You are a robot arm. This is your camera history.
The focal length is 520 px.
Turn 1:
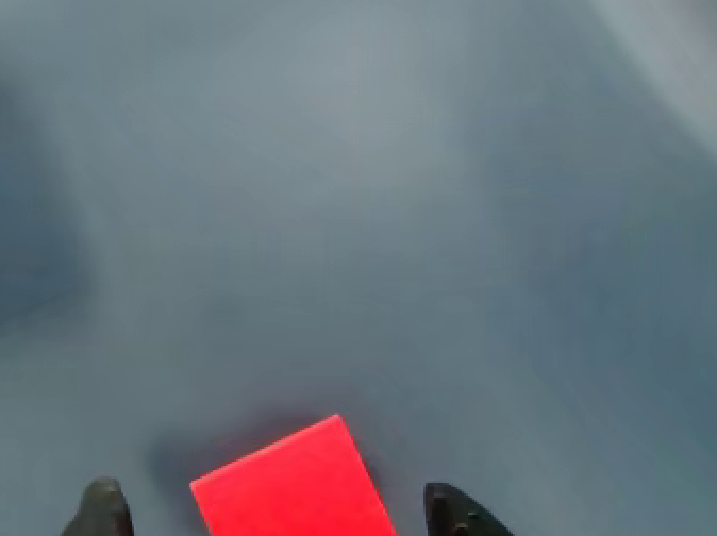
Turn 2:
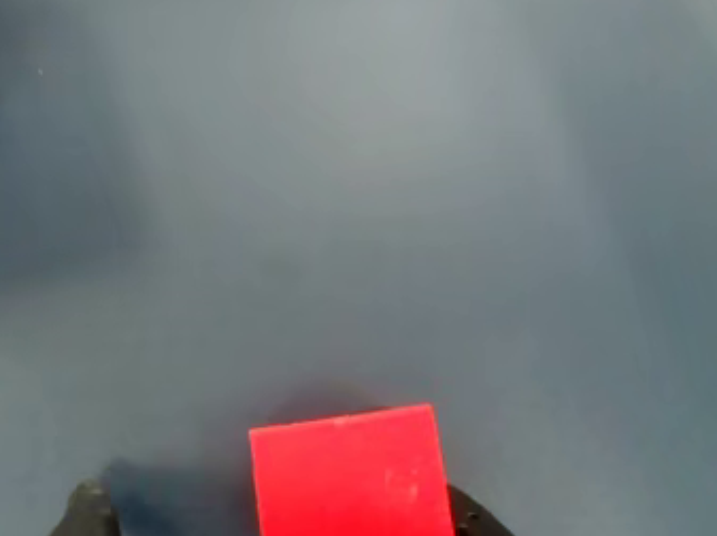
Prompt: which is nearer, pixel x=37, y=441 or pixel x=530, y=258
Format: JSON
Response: {"estimate": "pixel x=37, y=441"}

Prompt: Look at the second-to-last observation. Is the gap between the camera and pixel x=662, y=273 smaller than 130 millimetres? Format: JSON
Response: {"estimate": false}

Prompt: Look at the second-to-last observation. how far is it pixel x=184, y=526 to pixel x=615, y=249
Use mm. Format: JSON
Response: {"estimate_mm": 169}

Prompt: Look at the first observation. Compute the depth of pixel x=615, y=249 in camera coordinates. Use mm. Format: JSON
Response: {"estimate_mm": 190}

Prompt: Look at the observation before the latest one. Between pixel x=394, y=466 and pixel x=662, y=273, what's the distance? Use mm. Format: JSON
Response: {"estimate_mm": 117}

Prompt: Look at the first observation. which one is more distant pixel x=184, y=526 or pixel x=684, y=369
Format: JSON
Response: {"estimate": "pixel x=684, y=369"}

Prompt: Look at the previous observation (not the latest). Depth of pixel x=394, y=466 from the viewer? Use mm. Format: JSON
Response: {"estimate_mm": 156}

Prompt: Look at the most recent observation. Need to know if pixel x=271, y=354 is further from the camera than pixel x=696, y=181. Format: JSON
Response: {"estimate": false}

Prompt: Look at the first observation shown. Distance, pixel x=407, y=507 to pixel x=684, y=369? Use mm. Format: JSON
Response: {"estimate_mm": 107}

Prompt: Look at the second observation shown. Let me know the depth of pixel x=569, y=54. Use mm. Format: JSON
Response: {"estimate_mm": 171}

